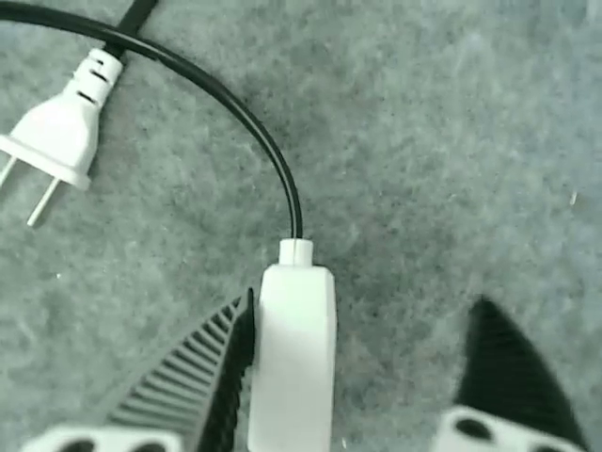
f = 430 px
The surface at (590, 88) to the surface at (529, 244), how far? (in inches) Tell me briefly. Close to 2.0 inches.
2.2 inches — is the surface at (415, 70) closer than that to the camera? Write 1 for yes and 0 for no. 0
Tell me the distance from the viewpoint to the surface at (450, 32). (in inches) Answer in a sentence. The depth is 5.1 inches.
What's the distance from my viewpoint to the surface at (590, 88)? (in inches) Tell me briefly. Close to 5.2 inches.
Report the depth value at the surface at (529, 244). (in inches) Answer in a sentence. It's about 5.3 inches away.
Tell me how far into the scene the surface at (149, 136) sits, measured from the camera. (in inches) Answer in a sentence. I'd estimate 4.8 inches.
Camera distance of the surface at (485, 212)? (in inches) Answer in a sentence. I'd say 5.2 inches.
